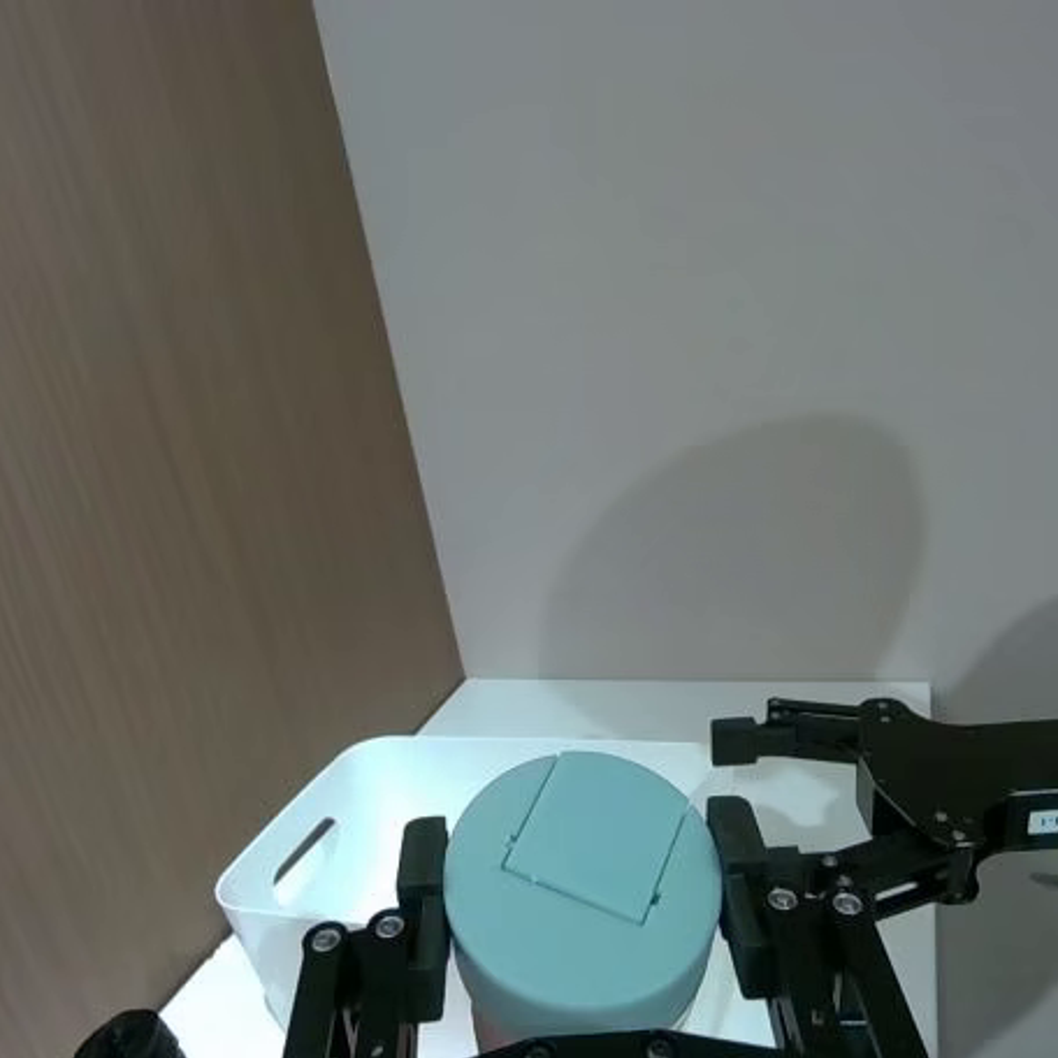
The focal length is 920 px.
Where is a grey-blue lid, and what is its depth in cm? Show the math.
Pixel: (574, 892)
Edges: (446, 910), (717, 876)
Span in pixels = sqrt((717 - 446)^2 + (910 - 876)^2) = 273 px
Real span ≈ 4.9 cm
Distance = focal length * real span / span in pixels = 920 * 4.9 / 273 = 16.5 cm
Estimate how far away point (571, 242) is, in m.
0.805
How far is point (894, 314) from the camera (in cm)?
73.9
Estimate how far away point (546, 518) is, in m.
0.914
